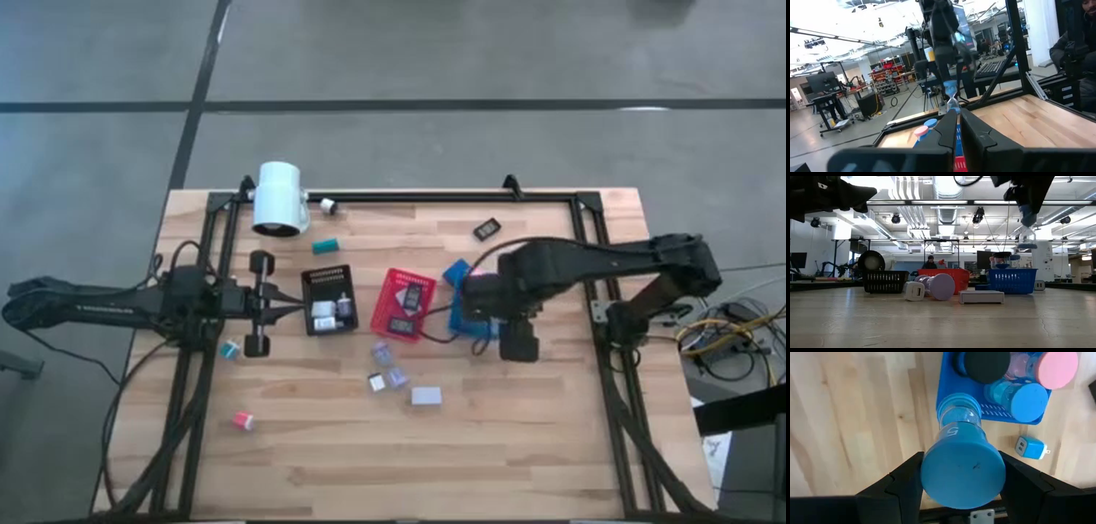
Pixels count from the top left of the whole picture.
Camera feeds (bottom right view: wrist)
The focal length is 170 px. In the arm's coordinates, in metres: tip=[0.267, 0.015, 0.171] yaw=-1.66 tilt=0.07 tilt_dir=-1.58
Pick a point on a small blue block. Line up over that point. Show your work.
Small blue block: pixel (1029, 447)
Where the gripper would land: (962, 460)
Gap right in the picture ~ 0.142 m
Gap up in the picture ~ -0.074 m (as if seen from straight overhead; perspective puts the point's pixel above the landing spot)
Picture right, in the arm's axes = (cos(yaw), sin(yaw)) = (cos(-1.66), sin(-1.66)) = (-0.089, -0.996)
Picture up, in the arm's axes = (-sin(yaw), cos(yaw)) = (0.996, -0.089)
Move = gap right * picture right + gap up * picture up = 0.142 * (-0.089, -0.996) + (-0.074) * (0.996, -0.089) = (-0.086, -0.135) m
Goal = tip + move = (0.267, 0.015) + (-0.086, -0.135) = (0.181, -0.120) m
Length of the move = sqrt((-0.086)**2 + (-0.135)**2) = 0.160 m
Lined up before the move (within 0.02 m)? 0.160 >= 0.02, so no
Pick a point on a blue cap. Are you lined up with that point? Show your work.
Blue cap: pixel (1029, 402)
Where the gripper would land: (962, 460)
Gap right in the picture ~ 0.087 m
Gap up in the picture ~ 0.020 m
Picture right, in the arm's axes = (cos(yaw), sin(yaw)) = (cos(-1.66), sin(-1.66)) = (-0.089, -0.996)
Picture up, in the arm's axes = (-sin(yaw), cos(yaw)) = (0.996, -0.089)
Move = gap right * picture right + gap up * picture up = 0.087 * (-0.089, -0.996) + 0.020 * (0.996, -0.089) = (0.012, -0.088) m
Goal = tip + move = (0.267, 0.015) + (0.012, -0.088) = (0.279, -0.073) m
Length of the move = sqrt(0.012**2 + (-0.088)**2) = 0.089 m
Lined up (within 0.02 m)? 0.089 >= 0.02, so no
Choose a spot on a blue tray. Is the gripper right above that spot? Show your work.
Blue tray: pixel (947, 369)
Where the gripper would land: (962, 460)
Gap right in the picture ~ -0.001 m
Gap up in the picture ~ 0.052 m
Picture right, in the arm's axes = (cos(yaw), sin(yaw)) = (cos(-1.66), sin(-1.66)) = (-0.089, -0.996)
Picture up, in the arm's axes = (-sin(yaw), cos(yaw)) = (0.996, -0.089)
Move = gap right * picture right + gap up * picture up = -0.001 * (-0.089, -0.996) + 0.052 * (0.996, -0.089) = (0.052, -0.004) m
Goal = tip + move = (0.267, 0.015) + (0.052, -0.004) = (0.319, 0.011) m
Length of the move = sqrt(0.052**2 + (-0.004)**2) = 0.052 m
Lined up (within 0.02 m)? 0.052 >= 0.02, so no
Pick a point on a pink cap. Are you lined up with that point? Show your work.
Pink cap: pixel (1057, 363)
Where the gripper would land: (962, 460)
Gap right in the picture ~ 0.111 m
Gap up in the picture ~ 0.059 m
Picture right, in the arm's axes = (cos(yaw), sin(yaw)) = (cos(-1.66), sin(-1.66)) = (-0.089, -0.996)
Picture up, in the arm's axes = (-sin(yaw), cos(yaw)) = (0.996, -0.089)
Move = gap right * picture right + gap up * picture up = 0.111 * (-0.089, -0.996) + 0.059 * (0.996, -0.089) = (0.049, -0.116) m
Goal = tip + move = (0.267, 0.015) + (0.049, -0.116) = (0.316, -0.101) m
Length of the move = sqrt(0.049**2 + (-0.116)**2) = 0.126 m
Lined up (within 0.02 m)? 0.126 >= 0.02, so no
